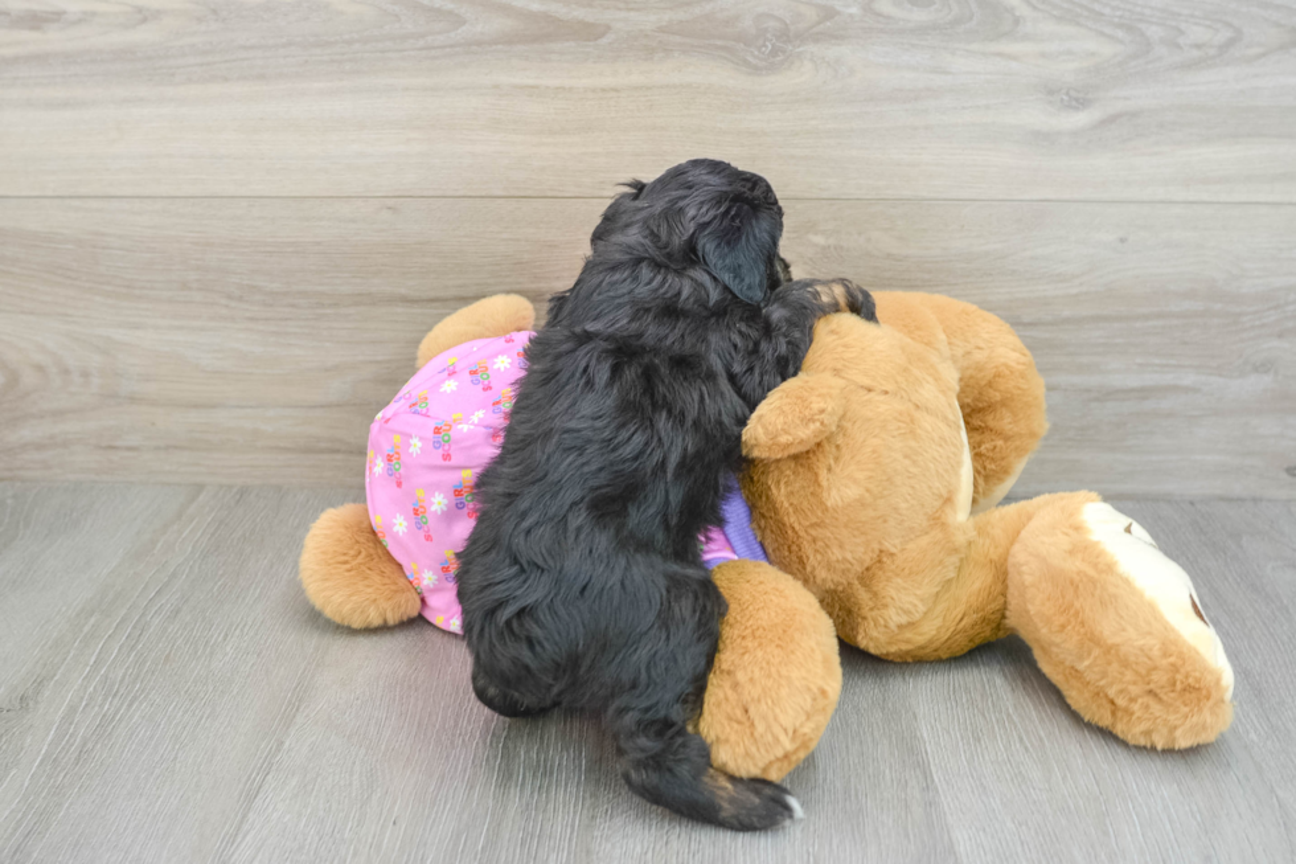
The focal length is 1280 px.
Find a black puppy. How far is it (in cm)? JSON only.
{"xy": [639, 478], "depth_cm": 60.1}
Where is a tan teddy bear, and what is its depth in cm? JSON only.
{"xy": [889, 544], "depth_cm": 64.7}
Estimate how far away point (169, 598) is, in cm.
78.5
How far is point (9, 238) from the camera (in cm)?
84.8
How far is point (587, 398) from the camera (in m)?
0.610
